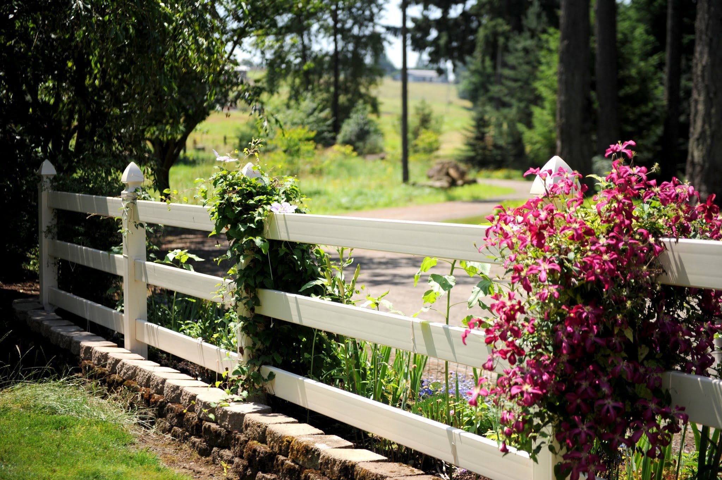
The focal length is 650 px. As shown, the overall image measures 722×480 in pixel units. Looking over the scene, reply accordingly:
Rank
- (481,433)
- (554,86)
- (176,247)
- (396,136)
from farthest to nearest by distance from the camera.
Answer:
(396,136)
(554,86)
(176,247)
(481,433)

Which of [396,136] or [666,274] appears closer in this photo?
[666,274]

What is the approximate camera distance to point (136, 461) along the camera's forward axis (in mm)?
3447

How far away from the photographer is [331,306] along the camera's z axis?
10.3ft

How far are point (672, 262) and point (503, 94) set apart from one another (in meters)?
40.6

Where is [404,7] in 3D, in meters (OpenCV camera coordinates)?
(1.76, -9.50, 26.47)

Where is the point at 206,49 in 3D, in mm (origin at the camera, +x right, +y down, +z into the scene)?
(-1609, -1987, 6762)

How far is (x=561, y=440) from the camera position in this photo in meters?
2.03

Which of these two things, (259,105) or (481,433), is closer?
(481,433)

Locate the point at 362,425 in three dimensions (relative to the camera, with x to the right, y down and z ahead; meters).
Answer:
(0.01, 0.86, 3.01)

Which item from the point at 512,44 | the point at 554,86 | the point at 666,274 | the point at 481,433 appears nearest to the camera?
the point at 666,274

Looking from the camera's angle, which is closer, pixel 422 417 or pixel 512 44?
pixel 422 417

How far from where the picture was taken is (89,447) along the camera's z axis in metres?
3.53

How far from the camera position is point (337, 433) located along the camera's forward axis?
3484 mm

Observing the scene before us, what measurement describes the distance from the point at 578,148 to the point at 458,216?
344cm

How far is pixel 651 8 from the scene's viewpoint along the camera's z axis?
85.1 ft

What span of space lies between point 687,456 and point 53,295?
533 centimetres

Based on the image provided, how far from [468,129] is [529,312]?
38509 millimetres

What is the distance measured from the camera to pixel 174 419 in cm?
395

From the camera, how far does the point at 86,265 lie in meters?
5.49

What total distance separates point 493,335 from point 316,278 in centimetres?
161

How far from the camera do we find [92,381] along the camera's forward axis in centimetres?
469

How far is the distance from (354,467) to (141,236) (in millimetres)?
2705
